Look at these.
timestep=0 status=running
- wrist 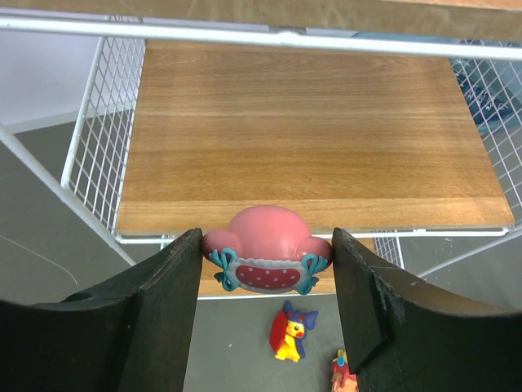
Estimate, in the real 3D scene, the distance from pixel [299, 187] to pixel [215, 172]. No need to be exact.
63 mm

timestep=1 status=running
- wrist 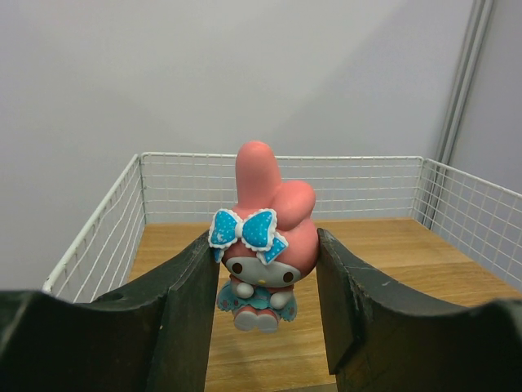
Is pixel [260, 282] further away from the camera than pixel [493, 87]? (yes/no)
no

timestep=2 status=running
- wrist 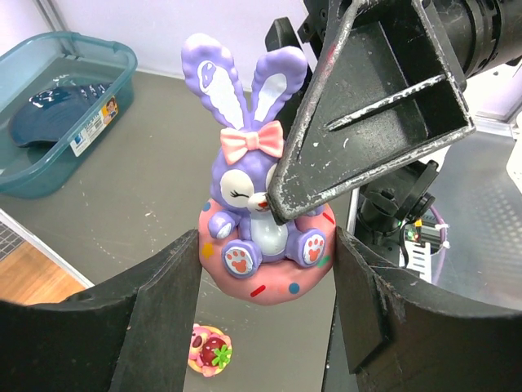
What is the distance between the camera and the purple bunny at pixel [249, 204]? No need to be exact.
117 mm

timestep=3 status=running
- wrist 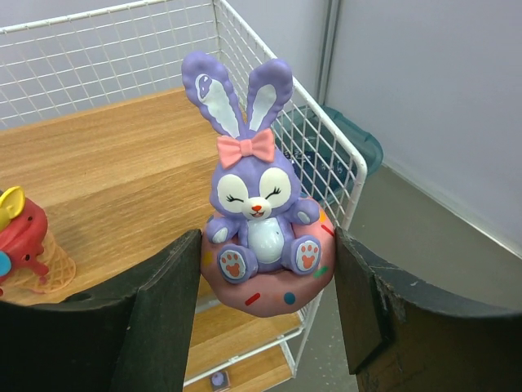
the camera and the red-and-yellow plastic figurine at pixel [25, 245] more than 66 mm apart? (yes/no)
yes

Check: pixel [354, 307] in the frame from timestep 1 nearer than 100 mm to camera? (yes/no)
yes

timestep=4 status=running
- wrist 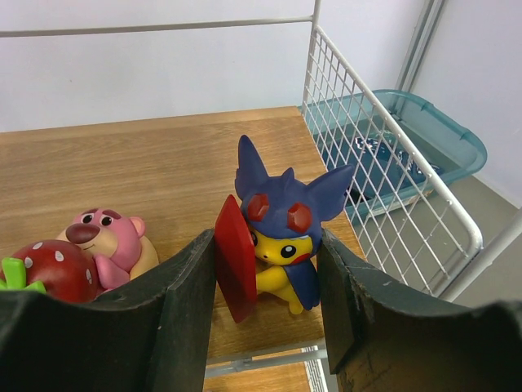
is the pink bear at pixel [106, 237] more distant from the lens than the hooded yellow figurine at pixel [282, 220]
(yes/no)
yes

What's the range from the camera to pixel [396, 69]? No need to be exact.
704 mm

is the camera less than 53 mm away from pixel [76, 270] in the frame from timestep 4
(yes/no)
no

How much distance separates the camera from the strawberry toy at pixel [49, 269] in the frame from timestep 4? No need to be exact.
104 mm

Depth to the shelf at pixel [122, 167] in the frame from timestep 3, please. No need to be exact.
219 mm

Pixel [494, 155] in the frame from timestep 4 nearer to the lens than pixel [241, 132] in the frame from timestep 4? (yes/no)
no

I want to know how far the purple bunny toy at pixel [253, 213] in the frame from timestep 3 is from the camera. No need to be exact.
124 mm

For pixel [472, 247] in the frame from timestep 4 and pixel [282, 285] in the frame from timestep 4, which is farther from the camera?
pixel [282, 285] in the frame from timestep 4

